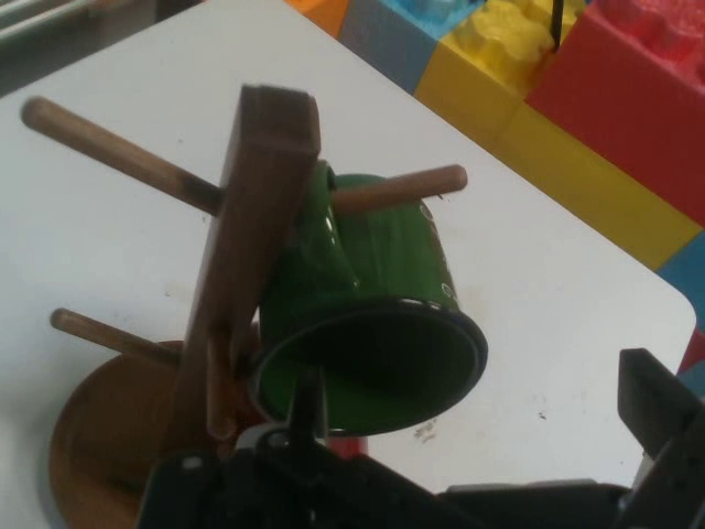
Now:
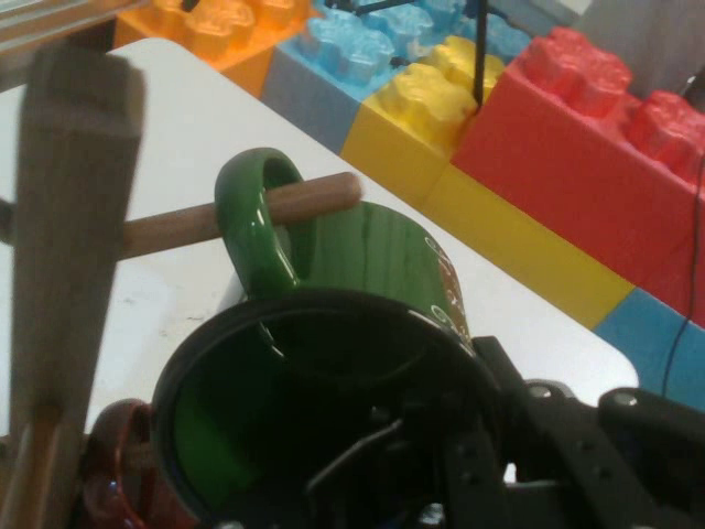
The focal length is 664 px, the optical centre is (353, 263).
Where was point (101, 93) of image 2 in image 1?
[293, 122]
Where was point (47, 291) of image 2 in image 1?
[237, 250]
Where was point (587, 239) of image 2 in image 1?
[658, 181]
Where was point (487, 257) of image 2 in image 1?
[556, 196]
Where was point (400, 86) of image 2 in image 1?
[477, 24]
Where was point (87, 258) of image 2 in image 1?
[268, 229]
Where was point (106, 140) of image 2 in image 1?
[296, 156]
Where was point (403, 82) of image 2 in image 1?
[481, 19]
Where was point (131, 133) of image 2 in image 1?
[312, 151]
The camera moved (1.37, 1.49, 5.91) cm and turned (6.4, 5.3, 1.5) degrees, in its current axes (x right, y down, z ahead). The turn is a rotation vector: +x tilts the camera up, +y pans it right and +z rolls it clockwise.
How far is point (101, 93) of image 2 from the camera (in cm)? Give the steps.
In image 1: (293, 122)
Lens distortion: small
Corrected for the turn = (293, 122) rotated by (-6.4, -5.3, -1.5) degrees = (229, 199)
Disparity in x = 229 − 101 = 128 px
Pixels from centre = 229 − 353 = -124 px
Depth = (focal length × move right − pixels from centre × move ahead) / disparity = (664 × 1.37 − (-124) × 5.91) / 128 = (909.68 − (-732.84)) / 128 = 1642.52 / 128 = 12.8 cm
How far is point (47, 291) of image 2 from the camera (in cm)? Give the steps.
In image 1: (237, 250)
Lens distortion: small
Corrected for the turn = (237, 250) rotated by (-6.4, -5.3, -1.5) degrees = (172, 329)
Disparity in x = 172 − 47 = 125 px
Pixels from centre = 172 − 353 = -181 px
Depth = (focal length × move right − pixels from centre × move ahead) / disparity = (664 × 1.37 − (-181) × 5.91) / 125 = (909.68 − (-1069.71)) / 125 = 1979.39 / 125 = 15.8 cm
